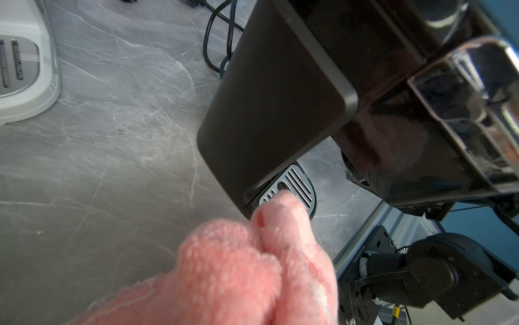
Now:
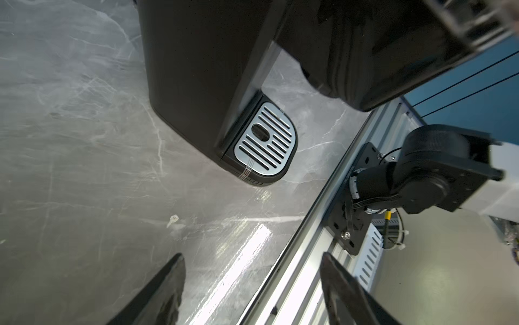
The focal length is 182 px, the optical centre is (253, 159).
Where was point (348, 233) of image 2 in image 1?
[353, 321]
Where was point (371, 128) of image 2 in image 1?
[383, 212]
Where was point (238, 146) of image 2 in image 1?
[263, 198]
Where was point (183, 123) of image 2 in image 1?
[222, 166]
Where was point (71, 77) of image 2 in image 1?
[142, 105]
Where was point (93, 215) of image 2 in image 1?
[121, 229]
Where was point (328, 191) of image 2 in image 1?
[337, 265]
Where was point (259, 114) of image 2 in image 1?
[286, 173]
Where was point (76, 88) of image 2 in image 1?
[143, 114]
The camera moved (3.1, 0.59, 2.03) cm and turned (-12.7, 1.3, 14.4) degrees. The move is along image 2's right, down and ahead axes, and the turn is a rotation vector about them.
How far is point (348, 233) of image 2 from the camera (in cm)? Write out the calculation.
Match in image 1: (353, 321)
Lens distortion: small, but non-square pixels can throw off triangulation
Depth ~ 26.8 cm
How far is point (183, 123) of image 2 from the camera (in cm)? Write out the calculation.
Match in image 1: (222, 166)
Lens distortion: small
Corrected for the turn = (222, 166) rotated by (12.7, -1.3, -14.4) degrees = (215, 134)
Parallax in x = 215 - 183 = 32 px
Pixels from centre = 215 - 253 = -38 px
Depth = (focal length * move right - pixels from centre * move ahead) / parallax = (182 * 3.1 - (-38) * 2.03) / 32 = (564.2 - (-77.14)) / 32 = 641.34 / 32 = 20.0 cm
